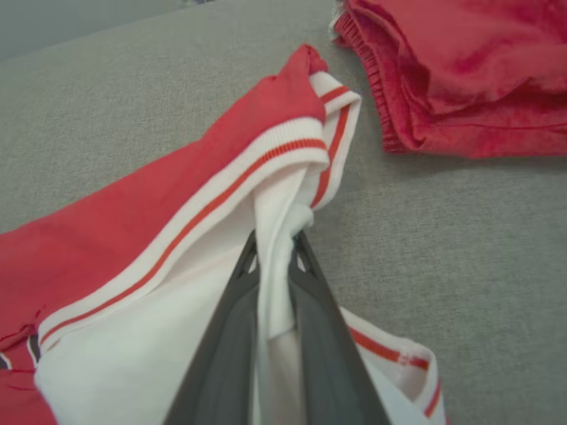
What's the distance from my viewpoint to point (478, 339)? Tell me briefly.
Roughly 0.140m from the viewpoint.

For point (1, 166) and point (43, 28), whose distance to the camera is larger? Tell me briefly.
Probably point (43, 28).

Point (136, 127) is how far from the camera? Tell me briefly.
Roughly 0.216m from the viewpoint.

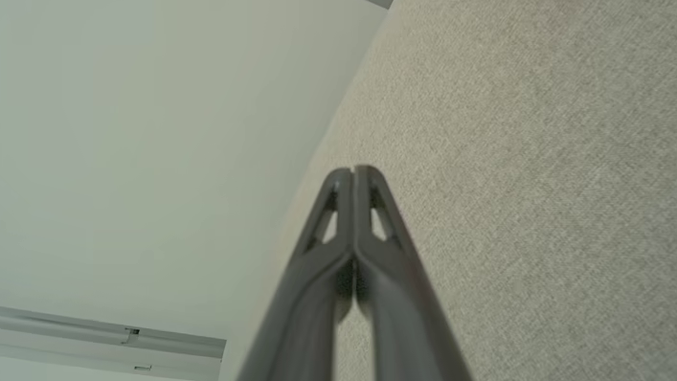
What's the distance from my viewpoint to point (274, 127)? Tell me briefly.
Roughly 0.868m from the viewpoint.

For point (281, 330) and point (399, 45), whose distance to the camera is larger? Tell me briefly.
Probably point (399, 45).

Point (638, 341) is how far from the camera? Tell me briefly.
Roughly 0.161m from the viewpoint.

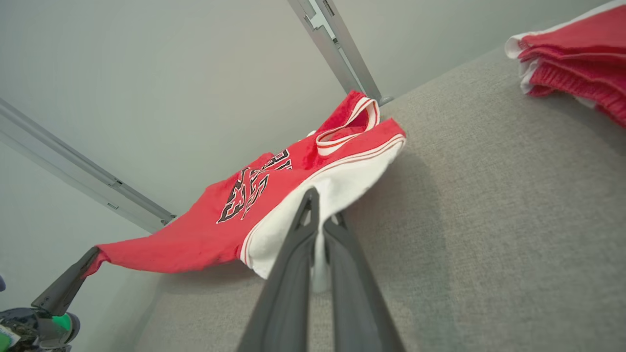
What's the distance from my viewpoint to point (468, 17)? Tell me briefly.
Roughly 0.489m from the viewpoint.

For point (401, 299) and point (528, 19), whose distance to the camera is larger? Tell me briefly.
Probably point (528, 19).

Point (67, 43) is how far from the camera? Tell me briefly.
Roughly 0.599m from the viewpoint.

